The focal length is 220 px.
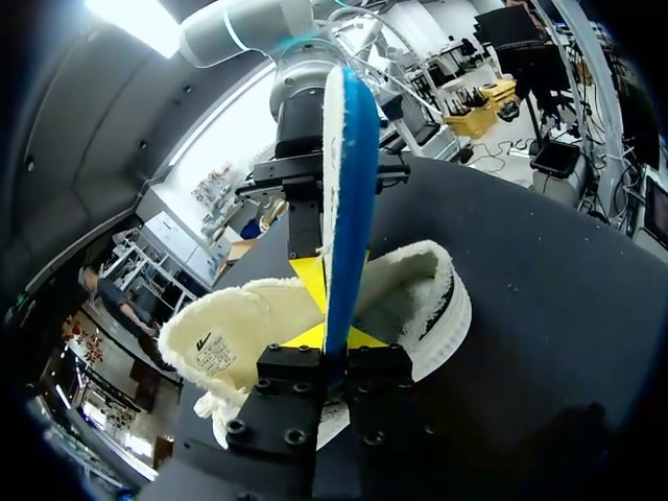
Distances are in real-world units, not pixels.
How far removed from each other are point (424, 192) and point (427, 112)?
1.941 metres

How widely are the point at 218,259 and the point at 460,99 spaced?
4.119m

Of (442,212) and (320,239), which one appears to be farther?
(442,212)

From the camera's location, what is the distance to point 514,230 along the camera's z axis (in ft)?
0.464

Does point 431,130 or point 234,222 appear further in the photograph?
point 234,222

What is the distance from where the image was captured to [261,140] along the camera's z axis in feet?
13.310

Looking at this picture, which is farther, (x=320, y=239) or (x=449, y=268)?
(x=320, y=239)

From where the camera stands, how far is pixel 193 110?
3051 millimetres

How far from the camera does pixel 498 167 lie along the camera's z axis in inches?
46.91

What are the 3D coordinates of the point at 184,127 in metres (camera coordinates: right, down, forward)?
(-3.011, -2.321, 3.150)

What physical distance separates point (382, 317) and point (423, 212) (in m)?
0.135

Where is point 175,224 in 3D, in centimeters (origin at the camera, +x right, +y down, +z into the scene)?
(-325.2, -40.3, 361.6)

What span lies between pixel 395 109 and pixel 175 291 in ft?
12.283

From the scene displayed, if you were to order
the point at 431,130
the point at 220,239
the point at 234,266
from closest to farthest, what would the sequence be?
the point at 234,266 → the point at 431,130 → the point at 220,239

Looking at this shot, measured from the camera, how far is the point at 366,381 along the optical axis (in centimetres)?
6.9

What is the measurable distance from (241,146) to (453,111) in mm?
4002

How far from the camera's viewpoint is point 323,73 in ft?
0.546

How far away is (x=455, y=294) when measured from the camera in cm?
11.9

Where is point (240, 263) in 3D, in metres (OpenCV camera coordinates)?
(-0.293, 0.058, 0.634)

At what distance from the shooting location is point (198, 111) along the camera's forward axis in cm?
311.2

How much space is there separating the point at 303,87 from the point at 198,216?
203.32 inches

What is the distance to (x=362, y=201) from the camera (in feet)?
0.159

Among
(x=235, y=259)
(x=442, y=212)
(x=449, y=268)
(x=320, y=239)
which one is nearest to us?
(x=449, y=268)
